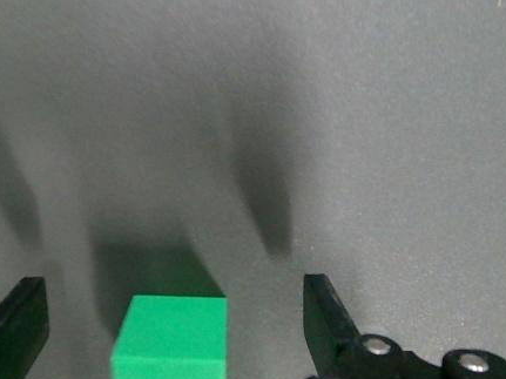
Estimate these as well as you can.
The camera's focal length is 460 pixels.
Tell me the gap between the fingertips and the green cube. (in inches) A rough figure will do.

1 inch

